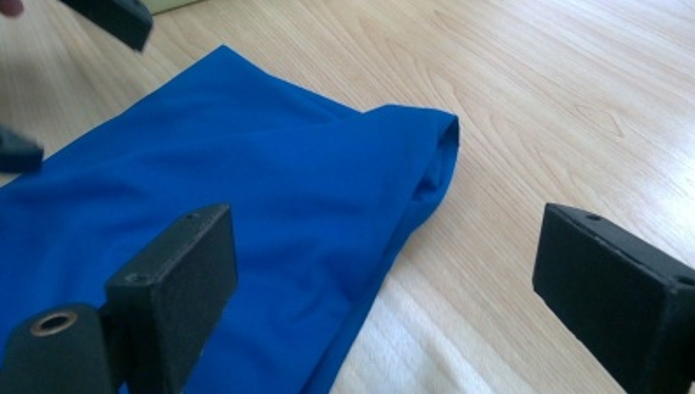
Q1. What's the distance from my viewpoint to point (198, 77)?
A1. Maybe 22.3 centimeters.

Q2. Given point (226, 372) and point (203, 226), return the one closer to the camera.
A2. Point (203, 226) sits closer.

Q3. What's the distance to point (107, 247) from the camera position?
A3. About 16.0 centimeters.

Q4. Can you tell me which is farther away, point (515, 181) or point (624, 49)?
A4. That would be point (624, 49).

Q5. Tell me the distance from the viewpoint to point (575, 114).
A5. Estimated at 22.5 centimeters.

